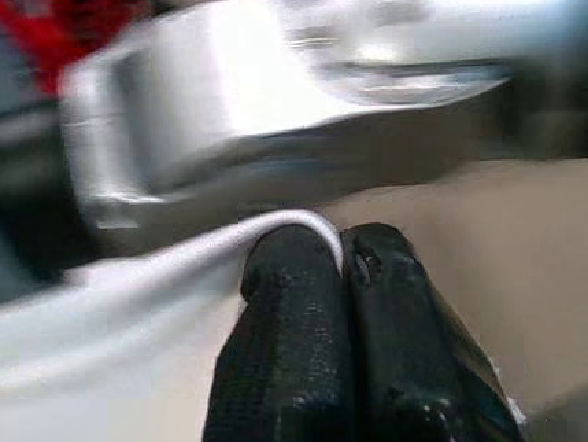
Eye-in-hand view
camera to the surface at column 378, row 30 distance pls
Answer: 4.3 in
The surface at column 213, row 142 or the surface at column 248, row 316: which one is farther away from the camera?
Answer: the surface at column 213, row 142
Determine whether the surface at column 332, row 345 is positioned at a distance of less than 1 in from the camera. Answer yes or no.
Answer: no
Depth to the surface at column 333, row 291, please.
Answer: 2.9 in
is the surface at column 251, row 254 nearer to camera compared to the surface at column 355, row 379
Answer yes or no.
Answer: no
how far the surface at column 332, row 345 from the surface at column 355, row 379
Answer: 0.2 in
